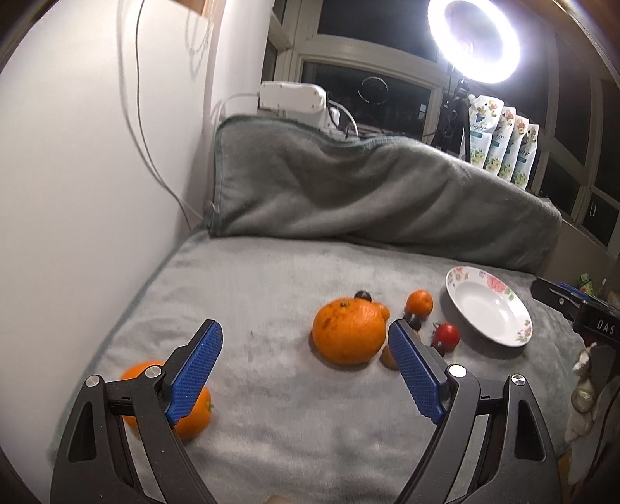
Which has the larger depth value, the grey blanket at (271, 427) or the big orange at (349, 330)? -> The big orange.
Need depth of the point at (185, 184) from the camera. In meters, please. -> 0.348 m.
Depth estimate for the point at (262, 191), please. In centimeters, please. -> 38.0 cm.
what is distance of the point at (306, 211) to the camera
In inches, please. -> 15.5 in.
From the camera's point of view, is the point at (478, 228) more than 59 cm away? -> No.
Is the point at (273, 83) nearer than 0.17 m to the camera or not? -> No.
